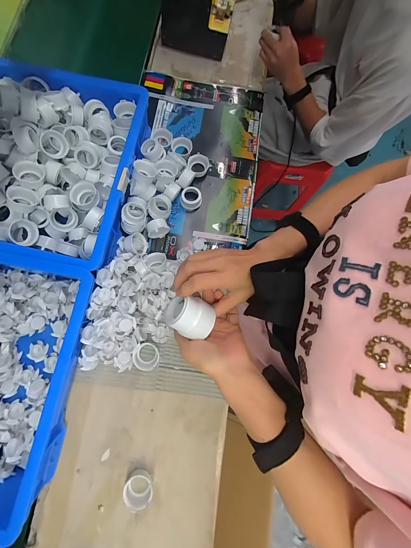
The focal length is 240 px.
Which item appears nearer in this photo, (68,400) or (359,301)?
(359,301)

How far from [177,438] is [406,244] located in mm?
534

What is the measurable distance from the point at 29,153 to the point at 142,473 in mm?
682

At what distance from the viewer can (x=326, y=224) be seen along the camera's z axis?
13.71 inches

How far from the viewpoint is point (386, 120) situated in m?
0.556

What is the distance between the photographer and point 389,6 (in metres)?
0.455

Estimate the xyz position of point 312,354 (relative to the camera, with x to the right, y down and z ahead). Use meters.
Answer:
(0.085, 0.063, 0.210)

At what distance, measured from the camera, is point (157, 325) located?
1.703 feet

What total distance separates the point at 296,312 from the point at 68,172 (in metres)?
0.514

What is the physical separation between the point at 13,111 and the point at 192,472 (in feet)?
2.720

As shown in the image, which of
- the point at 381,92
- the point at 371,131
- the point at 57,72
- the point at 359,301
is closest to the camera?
the point at 359,301

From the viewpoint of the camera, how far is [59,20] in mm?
977

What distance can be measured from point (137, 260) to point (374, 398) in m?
0.437

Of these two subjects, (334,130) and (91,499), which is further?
(334,130)

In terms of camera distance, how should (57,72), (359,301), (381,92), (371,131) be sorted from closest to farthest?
(359,301) → (57,72) → (381,92) → (371,131)

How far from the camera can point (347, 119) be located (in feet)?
1.902

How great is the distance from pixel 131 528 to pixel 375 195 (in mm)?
680

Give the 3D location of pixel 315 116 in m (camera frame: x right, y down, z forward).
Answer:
(0.314, -0.465, 0.670)

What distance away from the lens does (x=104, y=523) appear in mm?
493

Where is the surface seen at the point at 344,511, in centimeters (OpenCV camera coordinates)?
(13.3, 22.8, 27.4)

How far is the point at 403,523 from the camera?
0.695 feet

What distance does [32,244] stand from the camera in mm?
459

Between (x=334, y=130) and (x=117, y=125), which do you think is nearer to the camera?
(x=117, y=125)
